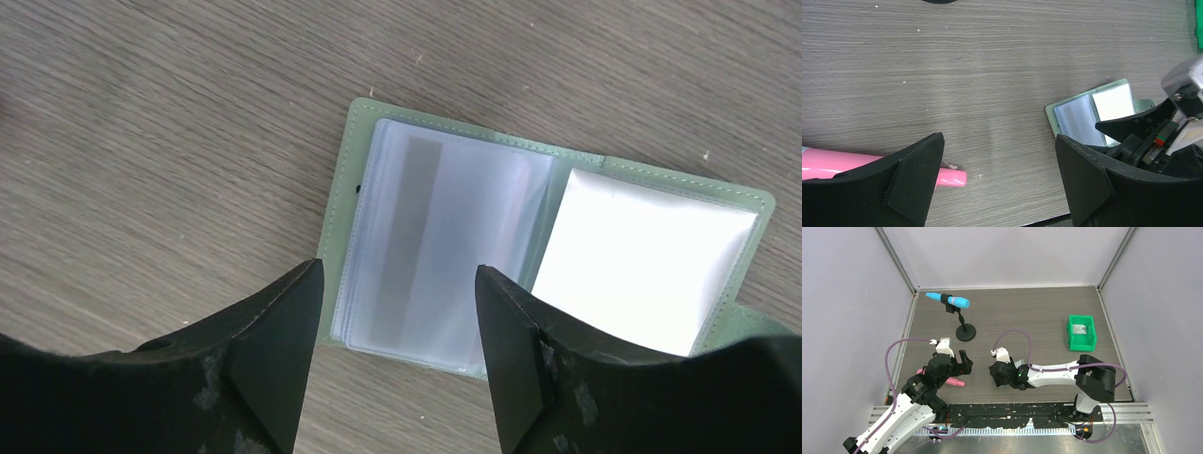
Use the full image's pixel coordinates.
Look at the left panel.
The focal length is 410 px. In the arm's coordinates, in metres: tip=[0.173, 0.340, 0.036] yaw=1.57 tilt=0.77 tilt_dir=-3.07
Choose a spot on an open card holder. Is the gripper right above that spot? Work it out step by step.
Open card holder: pixel (436, 246)
Going straight down, the gripper lands at: (397, 266)
Gap right in the image: about 0.015 m
Gap up in the image: about 0.008 m
Image right, in the arm's axes = (cos(yaw), sin(yaw)) = (cos(1.57), sin(1.57)) = (0.001, 1.000)
Image up, in the arm's axes = (-sin(yaw), cos(yaw)) = (-1.000, 0.001)
Move = gap right * image right + gap up * image up = 0.015 * (0.001, 1.000) + 0.008 * (-1.000, 0.001) = (-0.008, 0.015) m
New position = tip + move = (0.173, 0.340) + (-0.008, 0.015) = (0.165, 0.355) m
Length of the move = sqrt((-0.008)^2 + 0.015^2) = 0.017 m
Lined up (within 0.02 m)? 0.017 < 0.02, so yes
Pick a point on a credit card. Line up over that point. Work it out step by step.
Credit card: pixel (411, 236)
Going straight down, the gripper lands at: (397, 266)
Gap right in the image: about 0.006 m
Gap up in the image: about 0.012 m
Image right, in the arm's axes = (cos(yaw), sin(yaw)) = (cos(1.57), sin(1.57)) = (0.001, 1.000)
Image up, in the arm's axes = (-sin(yaw), cos(yaw)) = (-1.000, 0.001)
Move = gap right * image right + gap up * image up = 0.006 * (0.001, 1.000) + 0.012 * (-1.000, 0.001) = (-0.012, 0.006) m
New position = tip + move = (0.173, 0.340) + (-0.012, 0.006) = (0.161, 0.346) m
Length of the move = sqrt((-0.012)^2 + 0.006^2) = 0.013 m
Lined up to begin with (within 0.02 m)? 0.013 < 0.02, so yes
